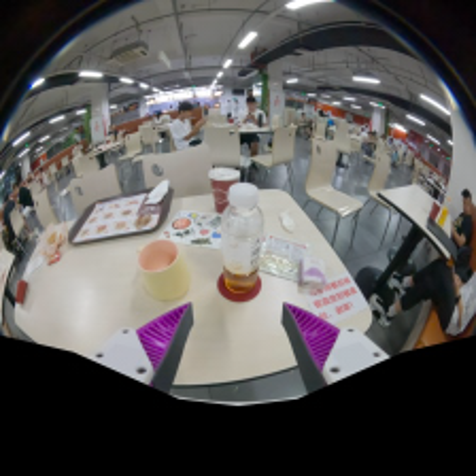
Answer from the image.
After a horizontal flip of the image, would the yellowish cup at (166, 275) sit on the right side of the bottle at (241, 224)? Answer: Yes
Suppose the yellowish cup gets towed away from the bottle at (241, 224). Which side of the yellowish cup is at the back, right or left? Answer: Right
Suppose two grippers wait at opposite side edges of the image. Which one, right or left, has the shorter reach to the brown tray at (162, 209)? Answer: Left
